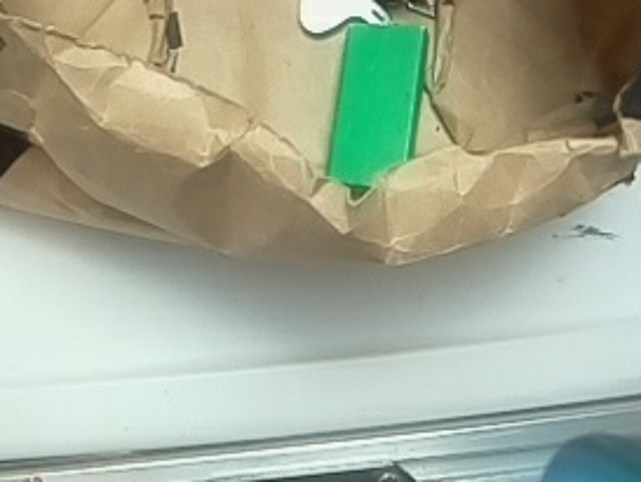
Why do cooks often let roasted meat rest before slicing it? Resting helps the meat keep more of its juices when it is cut.
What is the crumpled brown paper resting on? A white surface
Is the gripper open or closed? The photo doesn't show enough of the gripper to tell whether it is open or closed.
At what distance from the camera does pixel (66, 447) appear? Give it in centimeters. 26.7 cm.
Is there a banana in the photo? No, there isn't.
Let me know whether pixel (71, 231) is farther from the camera than 50 cm. Write 1 for yes and 0 for no. 0
Could you estimate how far the block at (376, 102) is from the camera? Give it in centimeters. 28.1 cm.
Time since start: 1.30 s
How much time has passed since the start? 1.30 s
